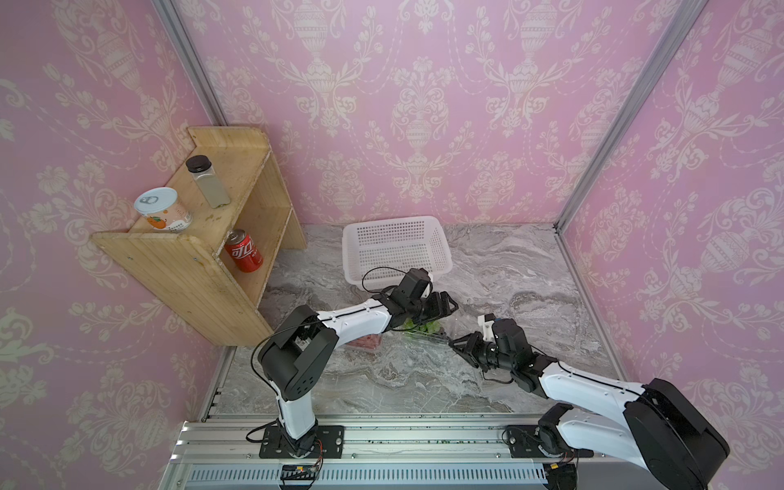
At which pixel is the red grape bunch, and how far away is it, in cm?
(371, 341), 85.9 cm
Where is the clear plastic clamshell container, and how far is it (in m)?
(369, 337), 0.865 m
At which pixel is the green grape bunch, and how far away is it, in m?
(432, 327), 0.894 m
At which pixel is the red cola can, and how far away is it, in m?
(248, 258), 0.773 m
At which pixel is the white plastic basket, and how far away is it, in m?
(375, 252), 1.137 m
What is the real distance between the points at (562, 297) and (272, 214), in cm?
99.2
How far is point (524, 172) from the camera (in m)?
1.07
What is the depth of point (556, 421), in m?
0.65
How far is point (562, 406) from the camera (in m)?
0.68
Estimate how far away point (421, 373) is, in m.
0.86
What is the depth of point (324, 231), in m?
1.22
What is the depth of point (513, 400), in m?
0.82
